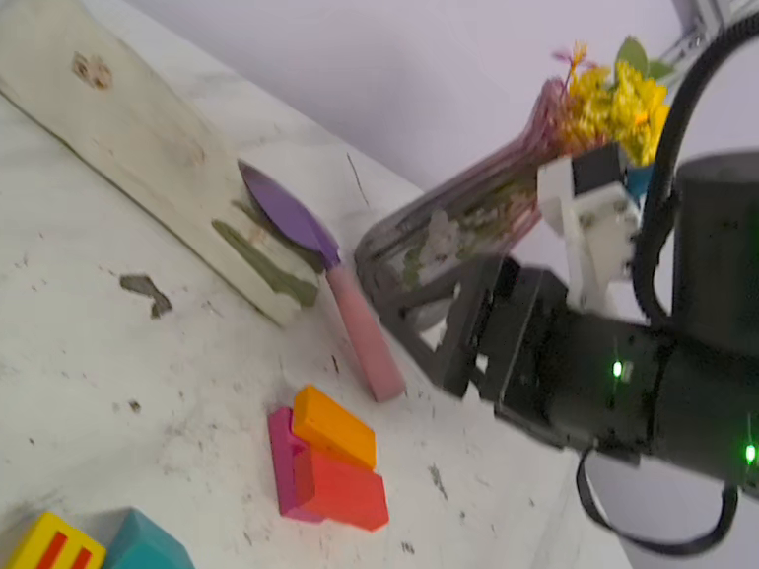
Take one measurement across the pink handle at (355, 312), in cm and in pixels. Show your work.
True span ~ 10.4 cm
Opposite edges: (335, 264), (392, 400)
Span in the image = sqrt((392 - 335)**2 + (400 - 264)**2) = 147 px
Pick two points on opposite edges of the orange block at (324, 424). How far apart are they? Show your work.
True span ~ 6.1 cm
Opposite edges: (294, 404), (375, 459)
Span in the image = sqrt((375 - 294)**2 + (459 - 404)**2) = 98 px
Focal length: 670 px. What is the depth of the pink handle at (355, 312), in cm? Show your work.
Depth = focal length * true span / span in the image = 670 * 10.4 / 147 = 47.4 cm
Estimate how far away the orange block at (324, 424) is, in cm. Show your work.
Depth = focal length * true span / span in the image = 670 * 6.1 / 98 = 41.7 cm
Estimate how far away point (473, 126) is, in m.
0.833
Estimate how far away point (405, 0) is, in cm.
64.6
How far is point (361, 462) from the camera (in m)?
0.400
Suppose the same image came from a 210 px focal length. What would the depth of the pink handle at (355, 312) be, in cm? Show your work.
Depth = focal length * true span / span in the image = 210 * 10.4 / 147 = 14.9 cm
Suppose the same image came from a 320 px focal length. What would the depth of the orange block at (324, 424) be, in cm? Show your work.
Depth = focal length * true span / span in the image = 320 * 6.1 / 98 = 19.9 cm
